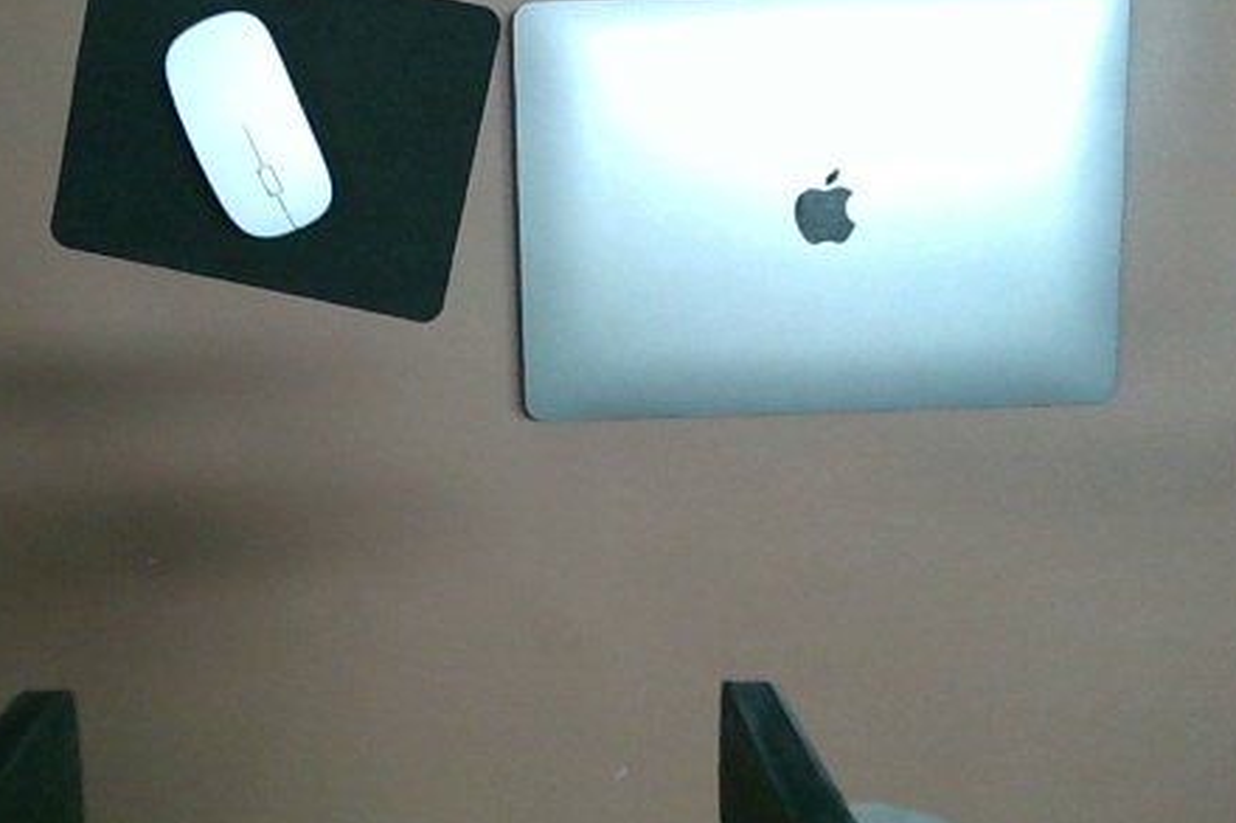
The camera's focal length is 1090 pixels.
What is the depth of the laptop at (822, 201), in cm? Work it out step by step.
Actual size ≈ 30.2 cm
Opposite edges: (517, 212), (1121, 192)
Size in the image = √((1121 − 517)² + (212 − 192)²) = 604 px
Distance from the camera = focal length × actual size ÷ size in the image = 1090 × 30.2 ÷ 604 = 54.5 cm
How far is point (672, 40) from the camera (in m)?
0.535
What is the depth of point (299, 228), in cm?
55.4
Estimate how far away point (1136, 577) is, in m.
0.569
